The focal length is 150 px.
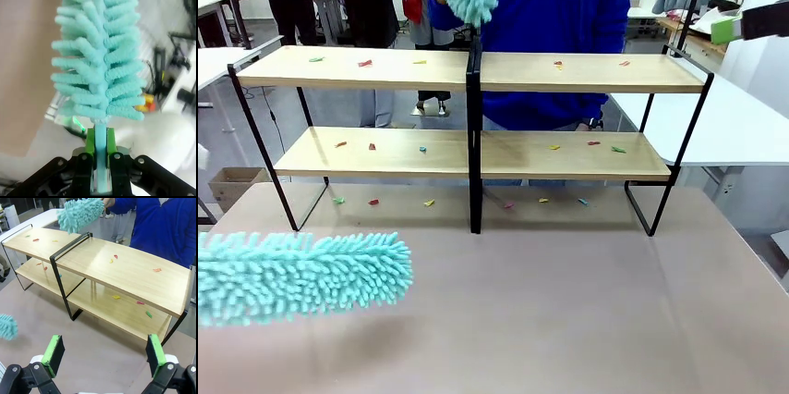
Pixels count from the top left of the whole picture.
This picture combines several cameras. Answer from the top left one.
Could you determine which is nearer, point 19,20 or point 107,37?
point 107,37

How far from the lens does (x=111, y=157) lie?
101mm

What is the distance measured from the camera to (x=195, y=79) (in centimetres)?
77.9

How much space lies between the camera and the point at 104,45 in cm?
10.2

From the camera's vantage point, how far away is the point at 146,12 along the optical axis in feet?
1.893

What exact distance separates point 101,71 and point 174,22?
81.1 cm

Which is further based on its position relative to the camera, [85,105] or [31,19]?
[31,19]

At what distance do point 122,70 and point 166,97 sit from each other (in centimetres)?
69.4

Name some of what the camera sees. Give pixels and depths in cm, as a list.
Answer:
- teal fluffy duster (98,61): 10.1 cm

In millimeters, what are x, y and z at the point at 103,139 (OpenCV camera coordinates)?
(5, 35, 121)

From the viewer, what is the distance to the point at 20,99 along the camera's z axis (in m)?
0.338

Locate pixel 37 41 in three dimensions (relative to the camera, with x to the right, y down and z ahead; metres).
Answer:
(-0.139, -0.130, 0.307)

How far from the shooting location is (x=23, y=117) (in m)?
0.356

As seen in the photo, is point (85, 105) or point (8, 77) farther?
point (8, 77)

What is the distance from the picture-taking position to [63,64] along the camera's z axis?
0.350ft

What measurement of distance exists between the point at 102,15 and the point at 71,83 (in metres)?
0.057

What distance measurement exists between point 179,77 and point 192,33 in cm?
33.3

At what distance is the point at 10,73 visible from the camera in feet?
0.995
